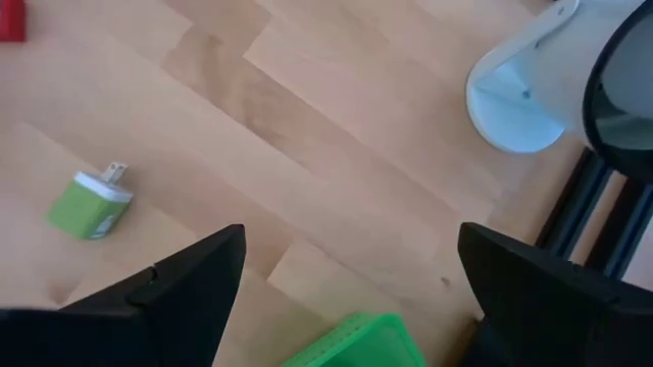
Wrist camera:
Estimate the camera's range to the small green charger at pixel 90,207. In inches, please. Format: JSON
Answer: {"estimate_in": 8.8}
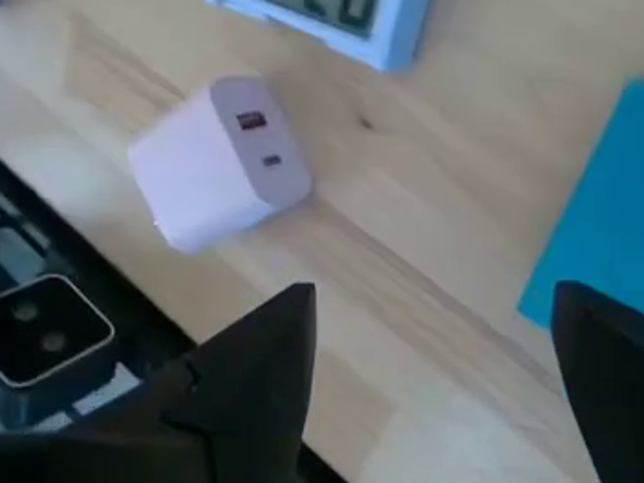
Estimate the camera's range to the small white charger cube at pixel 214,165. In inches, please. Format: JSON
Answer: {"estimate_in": 6.9}
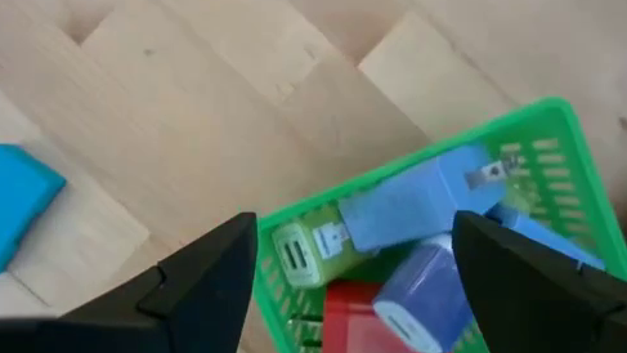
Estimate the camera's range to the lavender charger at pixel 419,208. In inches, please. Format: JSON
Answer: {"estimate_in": 6.4}
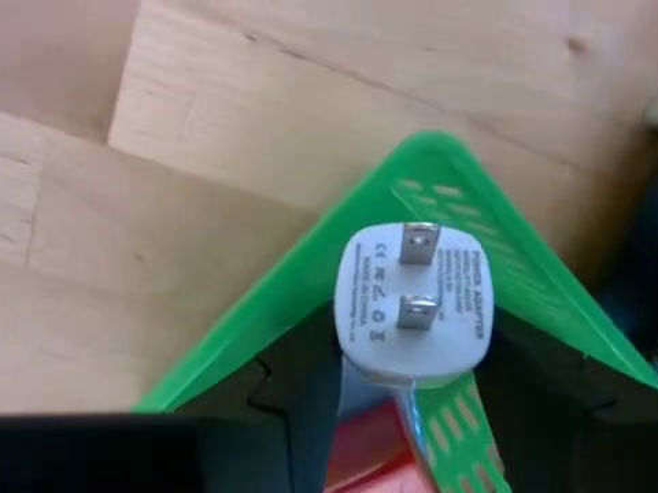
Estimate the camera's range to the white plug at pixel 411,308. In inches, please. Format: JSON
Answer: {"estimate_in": 3.2}
